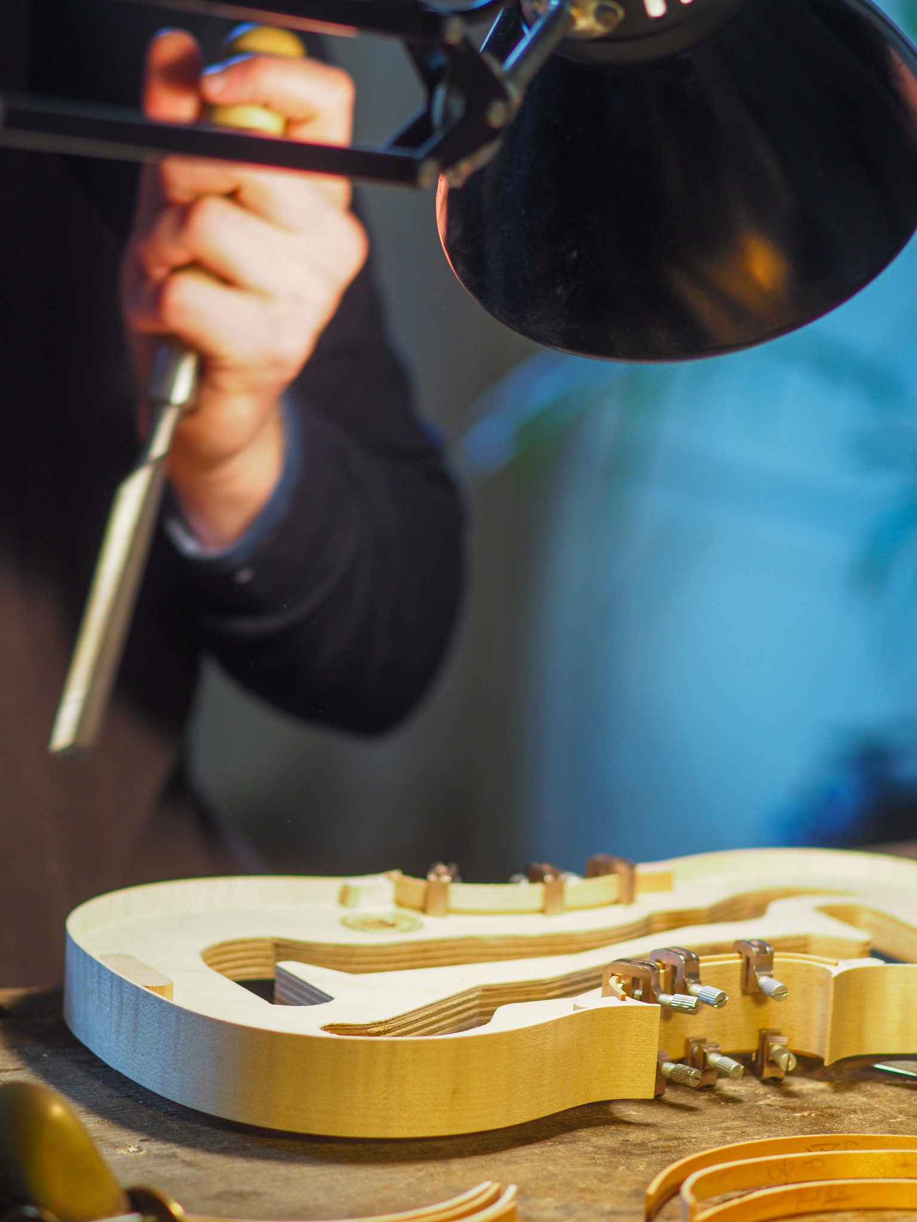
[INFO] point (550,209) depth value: 66.5 centimeters
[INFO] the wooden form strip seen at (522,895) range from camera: 76.5 centimeters
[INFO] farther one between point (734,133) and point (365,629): Point (365,629)
